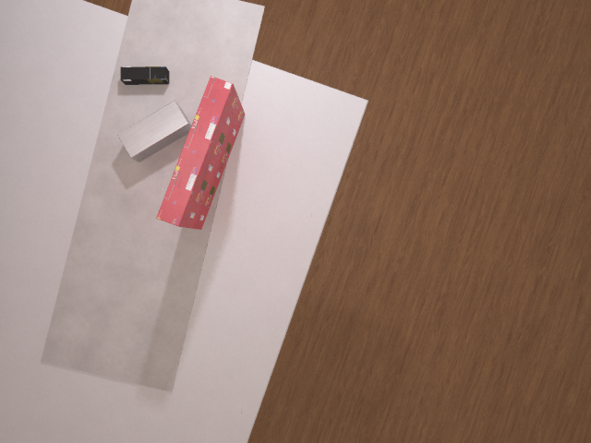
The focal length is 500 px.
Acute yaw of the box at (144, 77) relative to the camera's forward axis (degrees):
90°
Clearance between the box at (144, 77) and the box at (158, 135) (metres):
0.046 meters
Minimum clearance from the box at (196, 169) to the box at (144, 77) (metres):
0.109 meters
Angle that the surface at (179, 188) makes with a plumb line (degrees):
90°
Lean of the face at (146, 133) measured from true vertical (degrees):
90°
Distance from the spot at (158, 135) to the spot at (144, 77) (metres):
0.108 meters
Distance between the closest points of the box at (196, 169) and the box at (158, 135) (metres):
0.039 meters
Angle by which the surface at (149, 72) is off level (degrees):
0°
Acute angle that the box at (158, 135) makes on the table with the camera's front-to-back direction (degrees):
59°
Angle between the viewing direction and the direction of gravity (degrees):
2°
